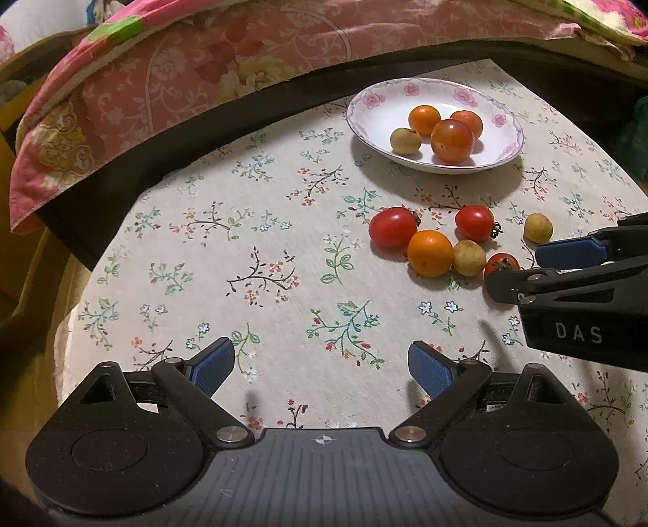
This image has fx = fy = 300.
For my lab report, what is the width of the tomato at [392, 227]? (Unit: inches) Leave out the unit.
1.4
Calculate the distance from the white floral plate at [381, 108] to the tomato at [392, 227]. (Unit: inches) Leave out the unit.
7.2
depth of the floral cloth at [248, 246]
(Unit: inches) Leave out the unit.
9.5
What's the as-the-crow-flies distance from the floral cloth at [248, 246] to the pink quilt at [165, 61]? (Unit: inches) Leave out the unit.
9.5
